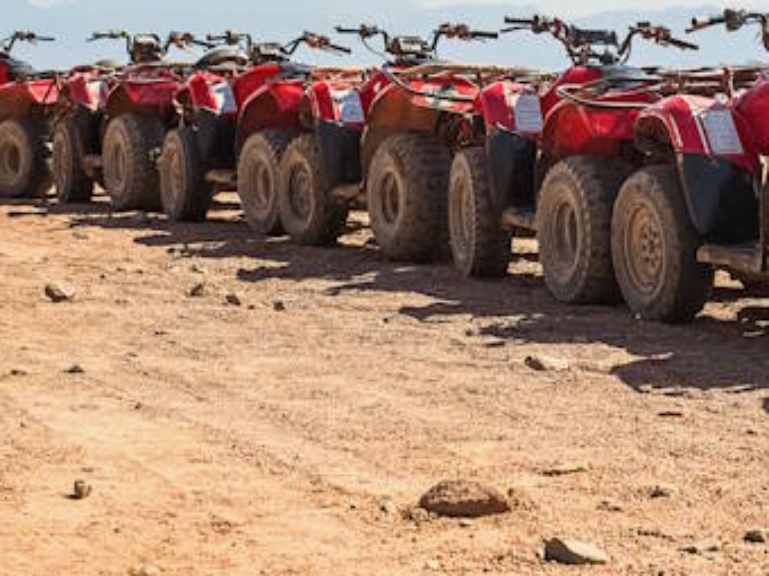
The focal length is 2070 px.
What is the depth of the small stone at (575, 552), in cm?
554.7
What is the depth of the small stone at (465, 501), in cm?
609.4
